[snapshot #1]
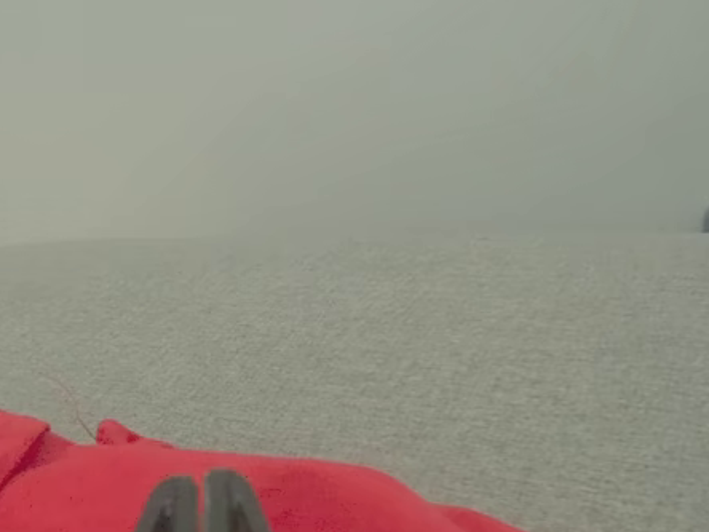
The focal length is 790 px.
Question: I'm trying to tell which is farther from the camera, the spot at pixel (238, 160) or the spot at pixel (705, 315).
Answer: spot at pixel (238, 160)

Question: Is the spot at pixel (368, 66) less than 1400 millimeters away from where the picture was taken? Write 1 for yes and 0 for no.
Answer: 1

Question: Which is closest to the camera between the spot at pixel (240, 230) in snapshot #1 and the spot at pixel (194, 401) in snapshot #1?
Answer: spot at pixel (194, 401) in snapshot #1

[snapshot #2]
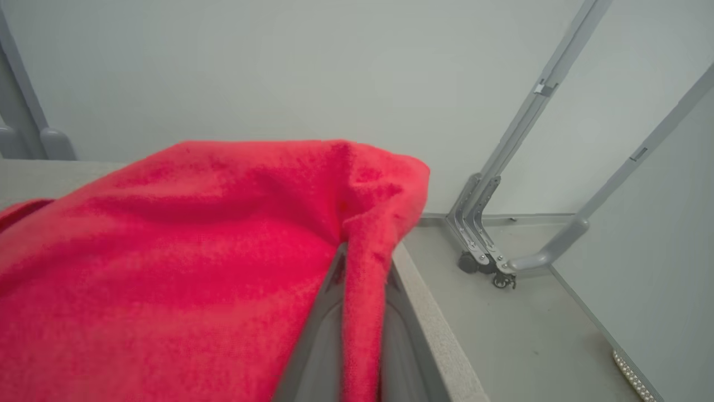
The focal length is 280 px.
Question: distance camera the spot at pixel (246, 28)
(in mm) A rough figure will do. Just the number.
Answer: 452

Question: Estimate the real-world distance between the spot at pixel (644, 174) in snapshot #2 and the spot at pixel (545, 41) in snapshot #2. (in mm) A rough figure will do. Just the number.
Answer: 334

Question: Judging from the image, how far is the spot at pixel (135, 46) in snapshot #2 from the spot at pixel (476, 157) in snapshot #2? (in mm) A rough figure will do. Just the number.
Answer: 747

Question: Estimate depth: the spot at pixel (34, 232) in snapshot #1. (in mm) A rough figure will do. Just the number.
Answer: 1008

